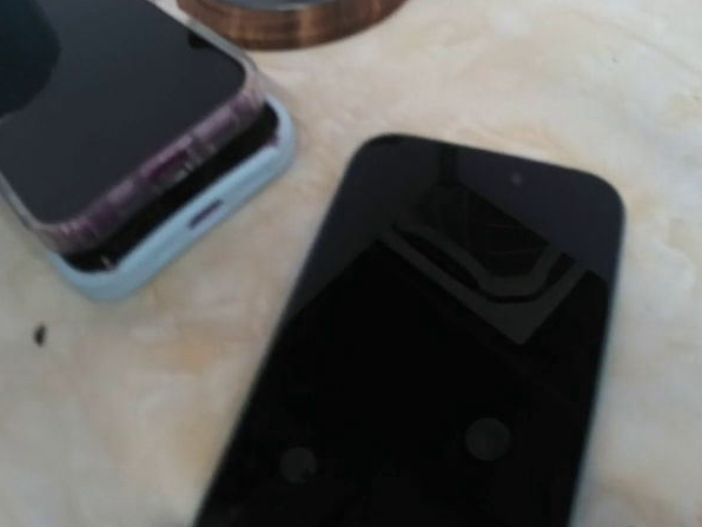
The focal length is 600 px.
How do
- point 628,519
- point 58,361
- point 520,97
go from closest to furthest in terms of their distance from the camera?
point 628,519
point 58,361
point 520,97

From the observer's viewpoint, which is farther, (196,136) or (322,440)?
(196,136)

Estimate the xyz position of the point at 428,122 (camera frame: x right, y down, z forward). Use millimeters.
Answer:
(23, -41, 173)

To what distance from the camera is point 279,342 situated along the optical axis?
0.131 m

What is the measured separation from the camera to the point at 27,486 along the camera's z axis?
125mm

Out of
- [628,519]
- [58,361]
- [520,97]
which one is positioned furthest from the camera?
[520,97]

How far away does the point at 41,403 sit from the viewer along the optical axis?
0.136 m

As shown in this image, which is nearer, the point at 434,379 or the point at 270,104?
the point at 434,379

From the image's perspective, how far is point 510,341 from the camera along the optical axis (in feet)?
0.412

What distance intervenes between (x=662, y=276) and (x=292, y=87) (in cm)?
12.1

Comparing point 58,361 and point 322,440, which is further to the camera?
point 58,361

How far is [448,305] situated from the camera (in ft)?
0.432

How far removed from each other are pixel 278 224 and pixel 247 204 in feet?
0.038

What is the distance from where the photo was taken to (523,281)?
0.133 meters

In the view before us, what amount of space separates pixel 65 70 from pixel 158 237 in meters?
0.070

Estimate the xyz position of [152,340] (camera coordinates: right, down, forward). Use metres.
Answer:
(-0.049, 0.019, 0.143)

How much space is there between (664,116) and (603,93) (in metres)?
0.020

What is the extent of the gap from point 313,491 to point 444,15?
0.162 metres

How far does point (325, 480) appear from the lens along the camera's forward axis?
114 mm

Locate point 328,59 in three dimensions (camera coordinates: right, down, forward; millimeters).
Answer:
(-7, -67, 192)

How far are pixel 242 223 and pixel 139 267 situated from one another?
0.030 m

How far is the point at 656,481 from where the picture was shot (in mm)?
115

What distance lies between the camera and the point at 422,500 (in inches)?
4.35
